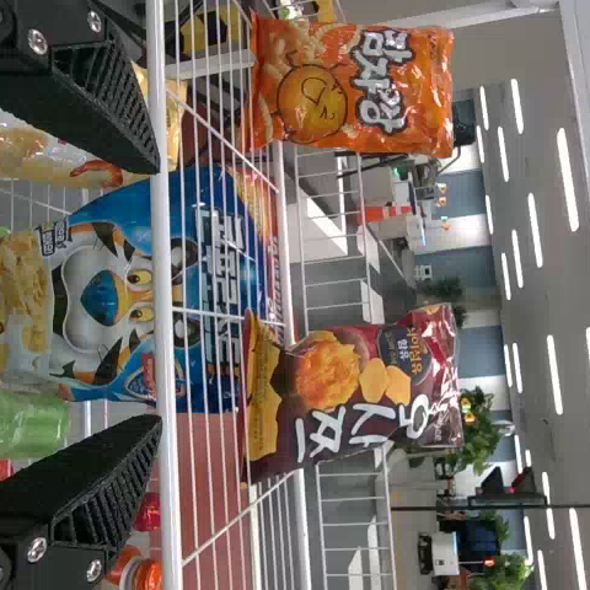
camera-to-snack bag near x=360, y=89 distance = 0.511 metres
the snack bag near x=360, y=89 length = 0.215 metres
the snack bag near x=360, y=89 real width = 0.135 metres
